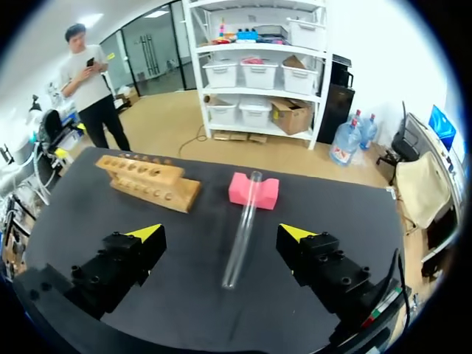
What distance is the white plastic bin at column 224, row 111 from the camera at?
Approx. 1.470 m

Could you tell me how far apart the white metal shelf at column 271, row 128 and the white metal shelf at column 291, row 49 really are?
Approx. 0.804 m

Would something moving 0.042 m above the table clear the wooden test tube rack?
No

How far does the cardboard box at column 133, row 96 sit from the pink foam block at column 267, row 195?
Approx. 4.279 m

